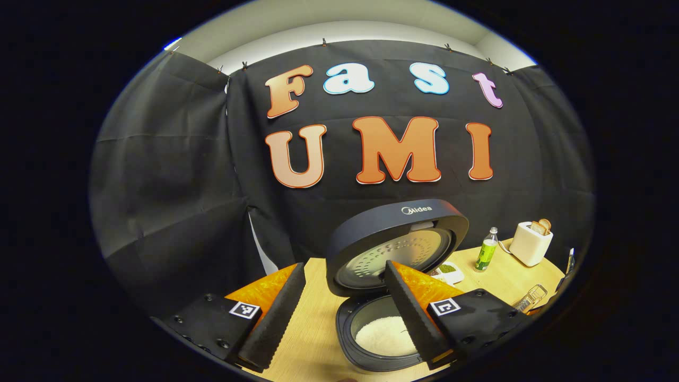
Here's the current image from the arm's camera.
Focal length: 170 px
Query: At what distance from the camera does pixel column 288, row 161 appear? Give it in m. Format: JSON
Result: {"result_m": 0.731}
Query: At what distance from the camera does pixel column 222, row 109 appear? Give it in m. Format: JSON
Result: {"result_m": 0.676}
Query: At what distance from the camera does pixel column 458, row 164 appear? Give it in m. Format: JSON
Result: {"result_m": 0.556}
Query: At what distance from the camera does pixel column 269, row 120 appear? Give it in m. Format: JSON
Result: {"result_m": 0.709}
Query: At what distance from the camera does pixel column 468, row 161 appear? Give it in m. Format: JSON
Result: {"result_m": 0.542}
